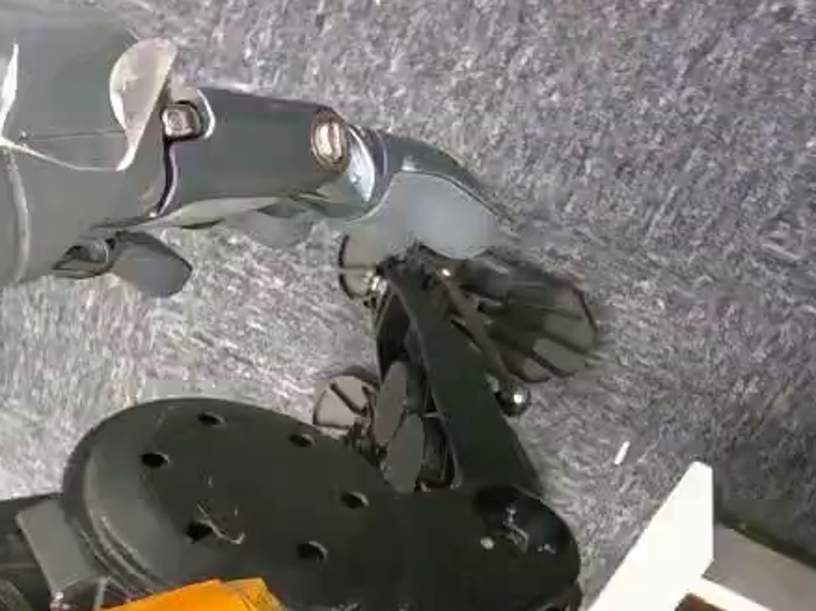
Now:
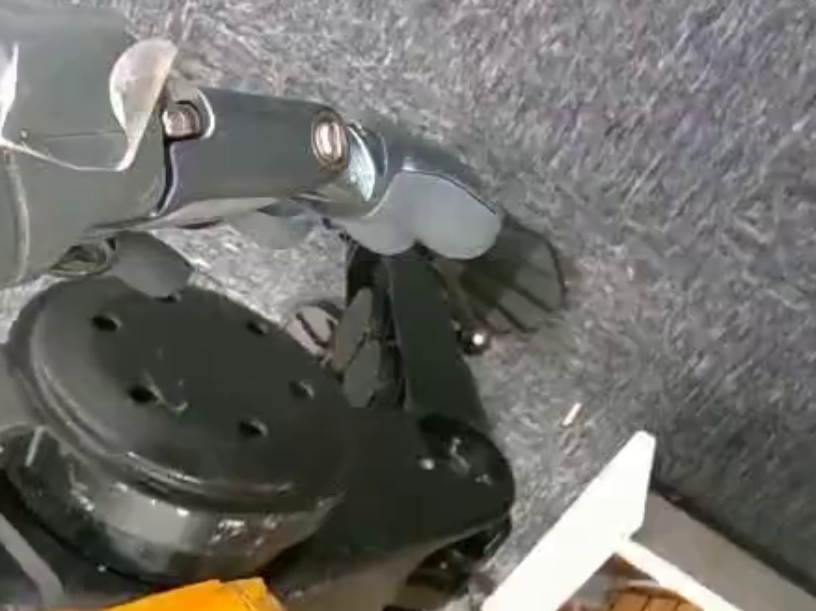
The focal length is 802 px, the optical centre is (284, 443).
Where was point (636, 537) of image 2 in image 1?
[709, 573]
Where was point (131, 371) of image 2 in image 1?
[184, 508]
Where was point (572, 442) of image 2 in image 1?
[627, 480]
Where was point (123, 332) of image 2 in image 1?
[172, 466]
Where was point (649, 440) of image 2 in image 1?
[705, 470]
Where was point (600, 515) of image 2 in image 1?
[666, 548]
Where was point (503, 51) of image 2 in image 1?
[503, 108]
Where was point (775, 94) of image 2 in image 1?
[783, 115]
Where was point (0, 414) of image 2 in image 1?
[63, 570]
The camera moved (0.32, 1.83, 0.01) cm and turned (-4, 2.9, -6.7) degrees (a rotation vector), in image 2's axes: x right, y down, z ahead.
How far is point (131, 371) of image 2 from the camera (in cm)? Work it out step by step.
In image 1: (184, 508)
Lens distortion: small
Without the rotation = (184, 508) rotated by (4, -2.9, 6.7) degrees = (139, 438)
Parallax in y = 438 - 371 = 67 px
Pixels from centre = 438 - 443 = -5 px
Depth = (focal length * move down - pixels from centre * move ahead) / parallax = (802 * 1.83 - (-5) * 0.01) / 67 = (1467.66 - (-0.05)) / 67 = 1467.71 / 67 = 21.9 cm
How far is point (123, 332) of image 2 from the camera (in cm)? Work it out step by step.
In image 1: (172, 466)
Lens distortion: small
Without the rotation = (172, 466) rotated by (4, -2.9, 6.7) degrees = (132, 394)
Parallax in y = 394 - 332 = 62 px
Pixels from centre = 394 - 443 = -49 px
Depth = (focal length * move down - pixels from centre * move ahead) / parallax = (802 * 1.83 - (-49) * 0.01) / 62 = (1467.66 - (-0.49)) / 62 = 1468.15 / 62 = 23.7 cm
